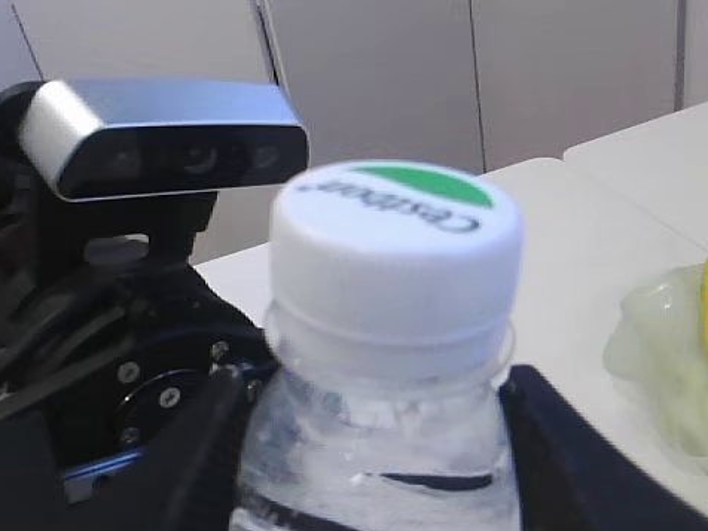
<question>Which is closer to where the photo was taken from, the point at <564, 131> or the point at <391, 3>?
A. the point at <564, 131>
B. the point at <391, 3></question>
<answer>B</answer>
<question>Need to know the nearer one: the point at <226, 60> or the point at <448, 375>.
A. the point at <448, 375>
B. the point at <226, 60></question>
<answer>A</answer>
<question>What distance is the point at <333, 92> from the camera at?
A. 3.1 feet
B. 2.0 feet
C. 4.8 feet
D. 7.5 feet</question>
<answer>C</answer>
<question>Depth estimate for the point at <362, 113>, please.
A. 5.0 feet
B. 14.5 feet
C. 8.5 feet
D. 24.7 feet</question>
<answer>A</answer>
<question>Please report the distance between the lens and the point at <133, 64>.
A. 3.0 feet
B. 2.1 feet
C. 4.4 feet</question>
<answer>C</answer>
<question>How far is the point at <448, 375> located from the point at <362, 113>?
A. 10.1 feet
B. 4.8 feet</question>
<answer>B</answer>
